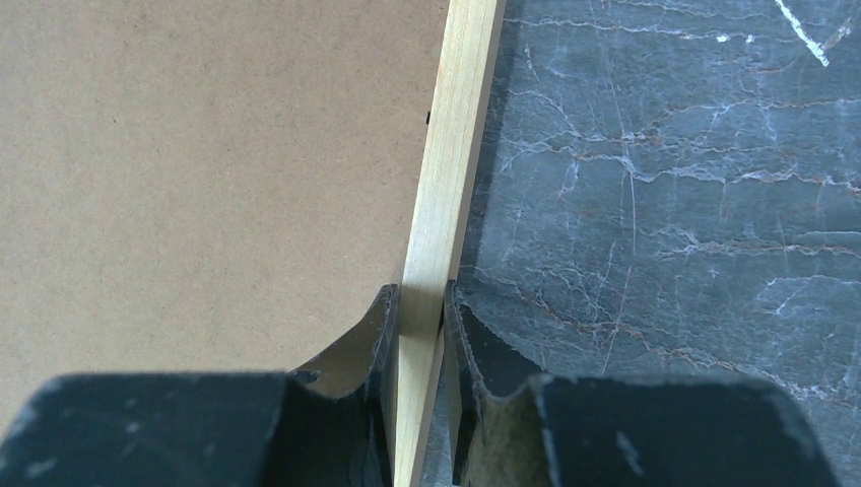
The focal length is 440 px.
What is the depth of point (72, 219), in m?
0.200
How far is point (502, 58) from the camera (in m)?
0.149
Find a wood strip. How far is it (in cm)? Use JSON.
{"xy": [473, 22], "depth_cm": 13.7}
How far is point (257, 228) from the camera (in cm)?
17.2
